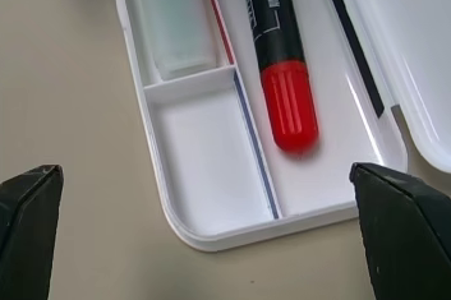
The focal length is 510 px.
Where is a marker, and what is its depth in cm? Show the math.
Position in the image: (276, 38)
Edges: (249, 19), (293, 10)
Size in the image = √((293 - 249)² + (19 - 10)²) = 45 px
Physical size ≈ 1.7 cm
Distance from the camera = focal length × physical size / size in the image = 510 × 1.7 / 45 = 19.3 cm
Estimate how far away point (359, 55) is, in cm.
19.1
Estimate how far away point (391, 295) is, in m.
0.100
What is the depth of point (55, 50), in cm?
21.5
